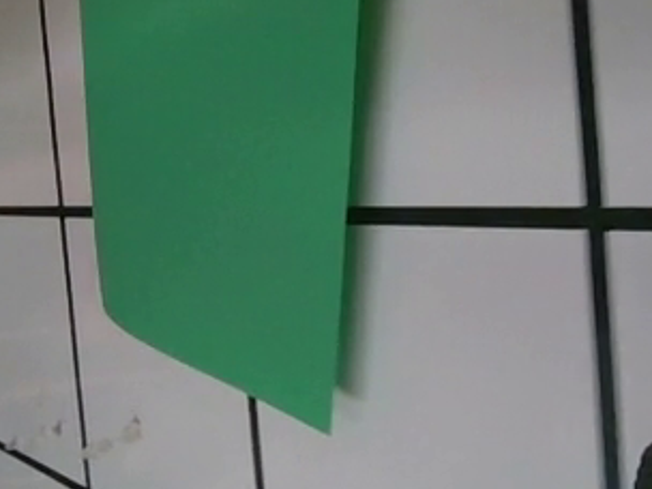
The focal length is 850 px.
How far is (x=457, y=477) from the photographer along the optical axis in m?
0.175

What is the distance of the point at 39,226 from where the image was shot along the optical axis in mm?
304

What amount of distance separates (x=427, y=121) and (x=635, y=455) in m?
0.070

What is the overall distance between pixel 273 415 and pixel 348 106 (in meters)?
0.086

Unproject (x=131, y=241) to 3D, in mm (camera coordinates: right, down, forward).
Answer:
(-56, -1, 241)

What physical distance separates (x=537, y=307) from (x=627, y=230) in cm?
2.3

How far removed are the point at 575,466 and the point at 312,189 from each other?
0.076 meters

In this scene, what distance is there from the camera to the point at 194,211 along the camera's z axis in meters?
0.217

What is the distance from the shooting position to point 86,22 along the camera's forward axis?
257mm

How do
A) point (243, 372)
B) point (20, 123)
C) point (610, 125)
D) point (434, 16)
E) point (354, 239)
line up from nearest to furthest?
point (610, 125) → point (434, 16) → point (354, 239) → point (243, 372) → point (20, 123)

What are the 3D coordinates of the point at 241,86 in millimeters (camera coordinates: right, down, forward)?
(-20, -37, 198)

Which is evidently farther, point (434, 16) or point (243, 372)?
point (243, 372)

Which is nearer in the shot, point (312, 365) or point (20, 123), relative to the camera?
point (312, 365)

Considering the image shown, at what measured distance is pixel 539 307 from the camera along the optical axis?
0.155 m

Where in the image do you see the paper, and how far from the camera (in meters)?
[230,20], 0.198 meters

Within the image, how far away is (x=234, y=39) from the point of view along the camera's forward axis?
19.8 cm

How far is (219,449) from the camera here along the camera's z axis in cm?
23.7

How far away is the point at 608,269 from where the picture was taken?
14.4 cm
